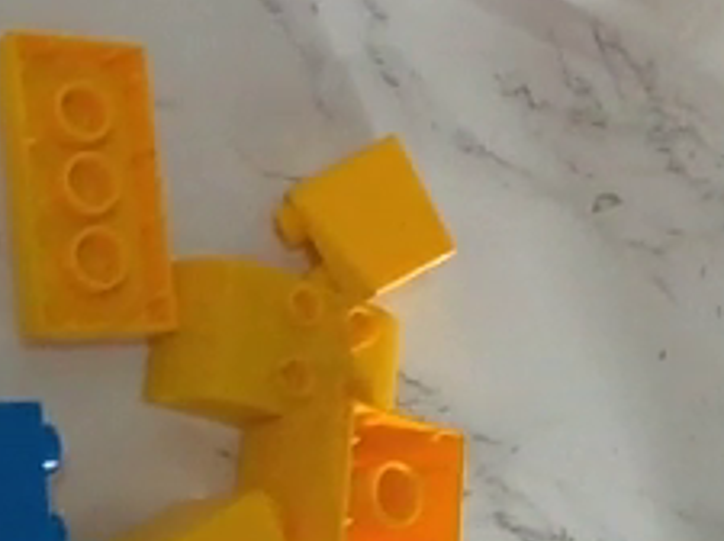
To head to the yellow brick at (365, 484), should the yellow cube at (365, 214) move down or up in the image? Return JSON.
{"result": "down"}
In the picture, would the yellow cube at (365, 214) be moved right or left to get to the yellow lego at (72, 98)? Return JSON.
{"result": "left"}
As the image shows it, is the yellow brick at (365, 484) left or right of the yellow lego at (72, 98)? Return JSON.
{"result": "right"}
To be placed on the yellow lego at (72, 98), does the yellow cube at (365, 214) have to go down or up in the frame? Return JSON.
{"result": "up"}
